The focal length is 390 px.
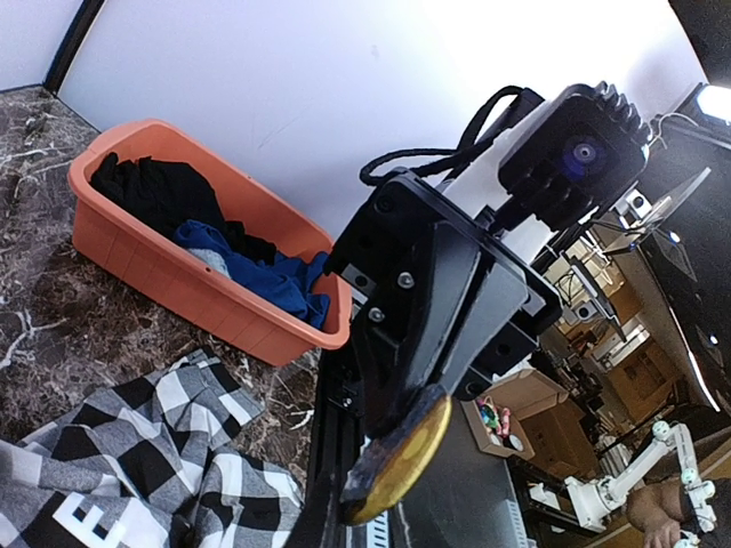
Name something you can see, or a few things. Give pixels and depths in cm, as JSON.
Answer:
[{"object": "gold brooch", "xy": [400, 457], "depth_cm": 8.0}]

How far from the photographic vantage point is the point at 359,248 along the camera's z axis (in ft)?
0.56

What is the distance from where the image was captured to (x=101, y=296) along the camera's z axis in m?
0.37

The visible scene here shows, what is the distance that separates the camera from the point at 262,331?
17.21 inches

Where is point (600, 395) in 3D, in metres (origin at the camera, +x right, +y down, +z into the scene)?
(2.423, 1.188, 3.250)

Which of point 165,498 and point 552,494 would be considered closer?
point 165,498

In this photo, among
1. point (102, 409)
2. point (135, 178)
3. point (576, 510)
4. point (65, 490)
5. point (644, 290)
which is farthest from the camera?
point (644, 290)

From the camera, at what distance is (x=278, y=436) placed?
0.42m

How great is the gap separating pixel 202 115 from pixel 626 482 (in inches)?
49.26

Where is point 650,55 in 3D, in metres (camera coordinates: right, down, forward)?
(0.582, -0.436, 0.535)

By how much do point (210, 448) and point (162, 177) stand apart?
1.255 feet

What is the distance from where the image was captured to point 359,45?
0.58m

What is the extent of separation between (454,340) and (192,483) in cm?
27.0

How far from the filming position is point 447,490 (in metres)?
0.55

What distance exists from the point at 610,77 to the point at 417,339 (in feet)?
2.51

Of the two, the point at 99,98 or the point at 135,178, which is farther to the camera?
the point at 99,98

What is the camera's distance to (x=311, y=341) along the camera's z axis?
0.42 m

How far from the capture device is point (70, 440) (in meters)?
0.20
